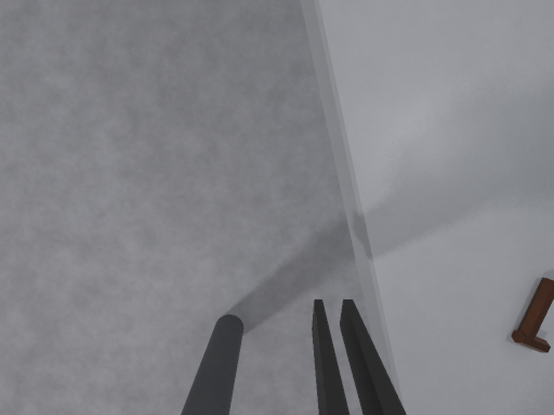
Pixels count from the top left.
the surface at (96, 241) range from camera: 80.0 cm
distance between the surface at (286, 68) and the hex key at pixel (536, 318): 80.0 cm
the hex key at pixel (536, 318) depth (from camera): 14.7 cm
